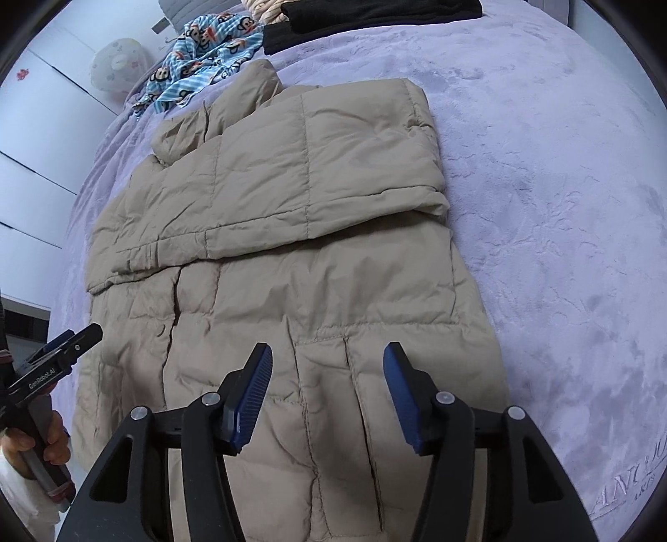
[INFO] camera depth of the surface at (460, 113): 18.8 cm
[INFO] camera depth of the surface at (513, 365): 12.7 cm
[INFO] camera depth of the surface at (530, 400): 11.4 cm
[INFO] camera depth of the surface at (360, 319): 15.1 cm
[INFO] camera depth of the surface at (276, 381): 15.5 cm
[INFO] camera depth of the surface at (152, 169): 30.2 cm
[INFO] camera-to-surface at (365, 180) distance: 14.4 cm
[INFO] 3D dist the surface at (276, 381) to the surface at (360, 319): 6.7 cm
